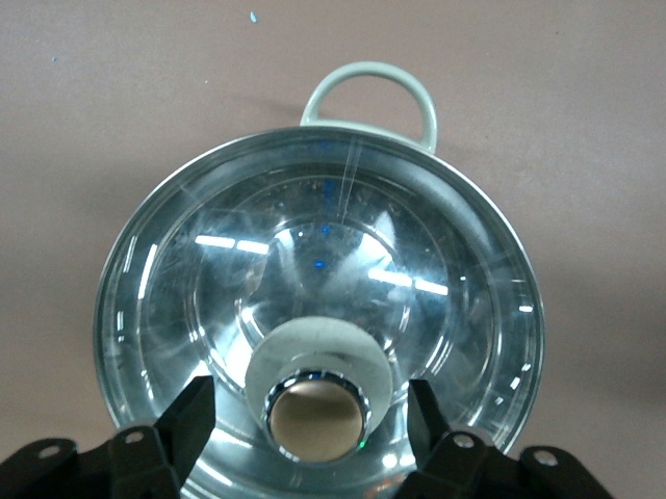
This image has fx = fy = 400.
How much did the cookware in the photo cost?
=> The photo can't show what it cost.
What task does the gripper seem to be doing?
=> It seems to be placing the glass cover on the pot or lifting it off by its knob.
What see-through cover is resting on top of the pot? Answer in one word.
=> Lid
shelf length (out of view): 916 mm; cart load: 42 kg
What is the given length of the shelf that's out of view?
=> 916 mm
